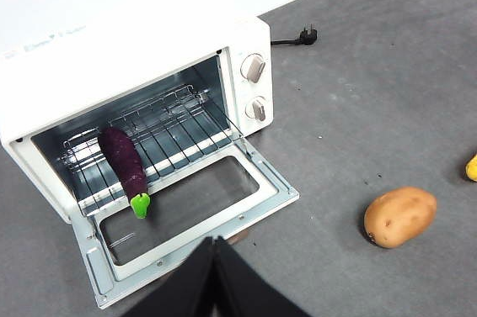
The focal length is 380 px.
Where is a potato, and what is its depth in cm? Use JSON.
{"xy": [400, 217], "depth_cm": 46.0}
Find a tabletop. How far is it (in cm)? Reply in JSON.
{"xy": [359, 113], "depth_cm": 65.7}
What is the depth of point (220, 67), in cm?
51.8
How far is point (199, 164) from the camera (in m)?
0.586
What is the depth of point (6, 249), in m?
0.587
